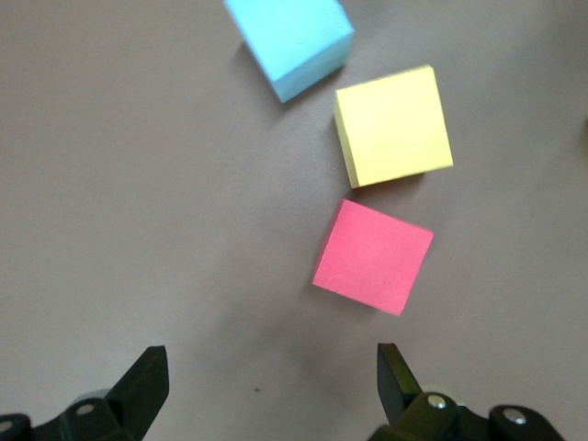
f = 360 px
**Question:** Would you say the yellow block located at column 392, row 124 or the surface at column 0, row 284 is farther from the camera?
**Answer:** The surface at column 0, row 284.

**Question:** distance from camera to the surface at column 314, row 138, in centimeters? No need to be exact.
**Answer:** About 28 cm.

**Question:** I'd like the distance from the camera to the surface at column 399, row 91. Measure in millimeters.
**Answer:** About 220 mm.

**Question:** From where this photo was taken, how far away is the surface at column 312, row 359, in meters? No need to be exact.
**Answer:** About 0.30 m.

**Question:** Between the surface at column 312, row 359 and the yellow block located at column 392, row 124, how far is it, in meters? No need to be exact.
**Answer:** About 0.20 m.

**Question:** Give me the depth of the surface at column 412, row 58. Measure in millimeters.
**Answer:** About 275 mm.

